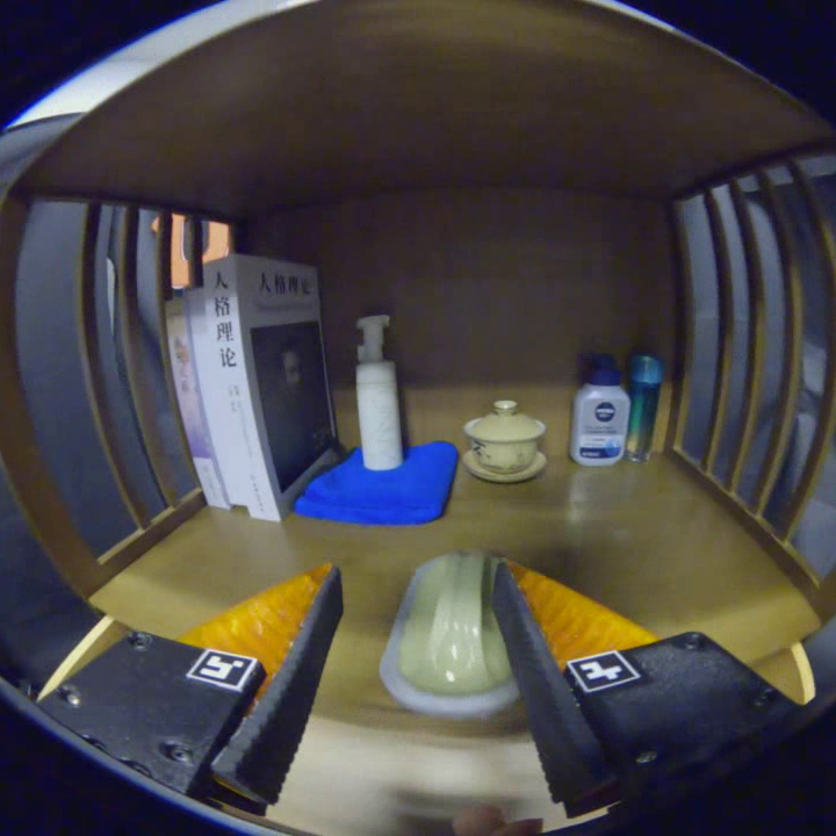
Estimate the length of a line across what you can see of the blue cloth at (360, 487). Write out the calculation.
Real span ≈ 14.0 cm
Edges: (303, 493), (452, 480)
Span in pixels = √((452 − 303)² + (493 − 480)²) = 150 px
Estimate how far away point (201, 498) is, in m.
0.332
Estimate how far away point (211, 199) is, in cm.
26.3
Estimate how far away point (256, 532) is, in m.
0.294
